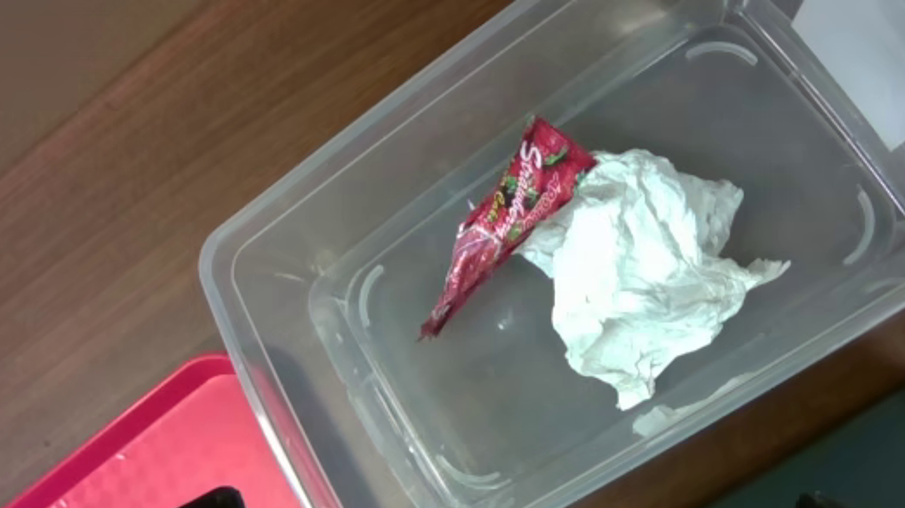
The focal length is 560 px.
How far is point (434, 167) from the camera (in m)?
0.320
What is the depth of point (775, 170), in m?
0.305
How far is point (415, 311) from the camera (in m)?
0.343
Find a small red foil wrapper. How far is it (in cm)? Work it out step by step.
Location: (550, 162)
Edge pixels: (422, 337), (566, 138)
Size in the image = sqrt((566 - 422)^2 + (337 - 138)^2) = 246 px
Real size ≈ 13.6 cm
Depth = focal length * real size / size in the image = 560 * 13.6 / 246 = 31.0 cm
